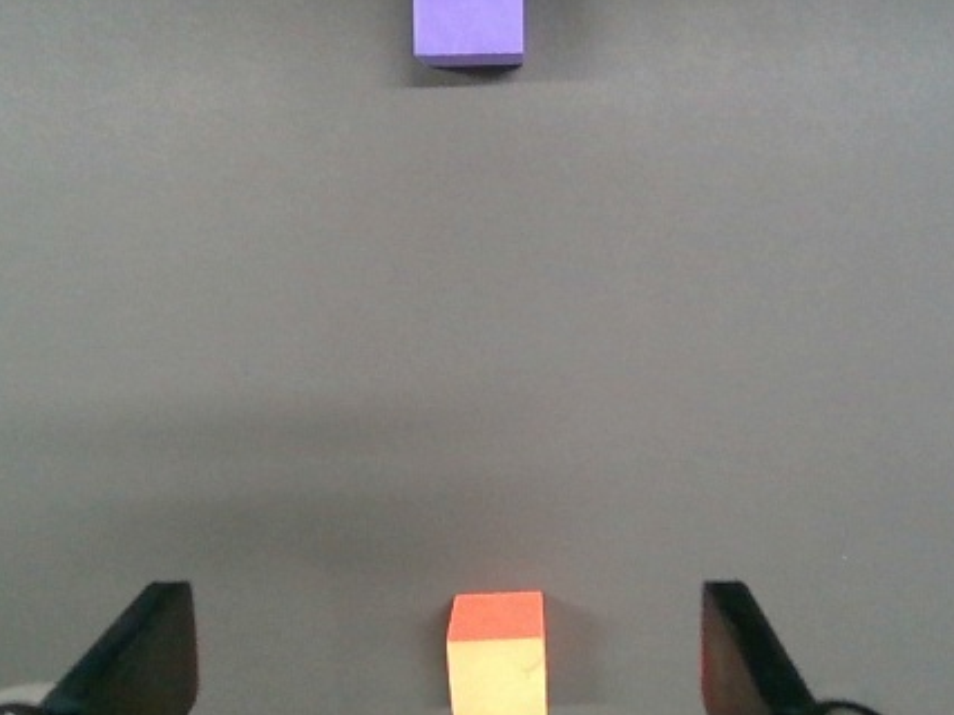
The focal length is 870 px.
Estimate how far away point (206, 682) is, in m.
0.621
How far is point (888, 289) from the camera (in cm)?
55.1
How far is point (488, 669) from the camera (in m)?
0.548
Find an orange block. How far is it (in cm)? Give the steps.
Pixel: (494, 628)
Endpoints: (447, 661), (544, 661)
Apparent span = 544 - 447 = 97 px
True span ≈ 6.1 cm
Distance = focal length × true span / apparent span = 870 × 6.1 / 97 = 54.7 cm
